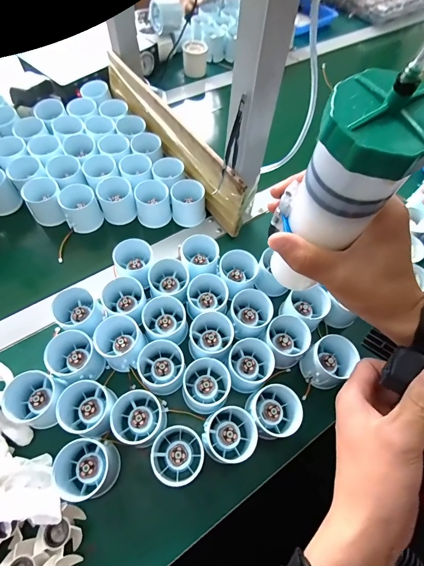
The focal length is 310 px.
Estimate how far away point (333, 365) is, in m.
0.35
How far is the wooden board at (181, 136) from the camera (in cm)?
51.5
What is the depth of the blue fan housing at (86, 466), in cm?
32.4
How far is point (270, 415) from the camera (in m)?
0.33
